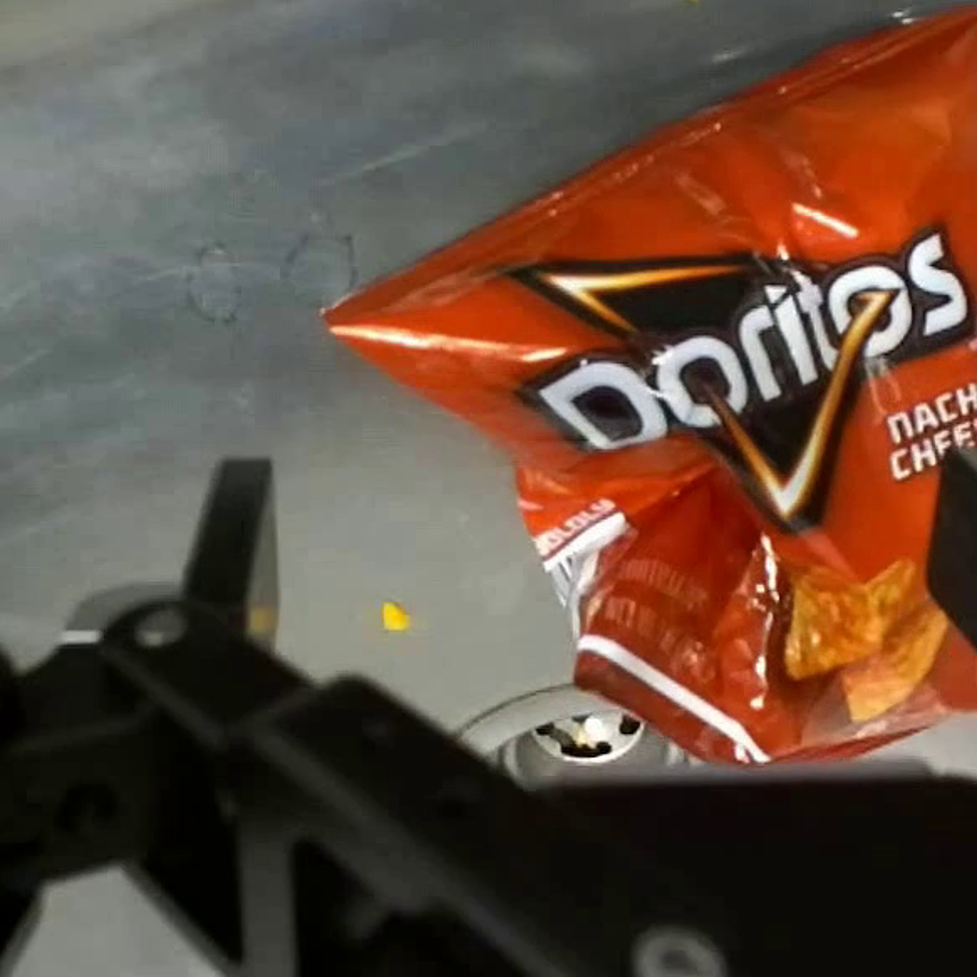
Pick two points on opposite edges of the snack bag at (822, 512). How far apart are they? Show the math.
Real span: about 12.8 cm
Endpoints: (644, 141), (923, 722)
Apparent span = sqrt((923 - 644)^2 + (722 - 141)^2) = 645 px
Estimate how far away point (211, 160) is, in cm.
24.7
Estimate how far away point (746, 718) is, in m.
0.25
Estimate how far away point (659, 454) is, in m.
0.22
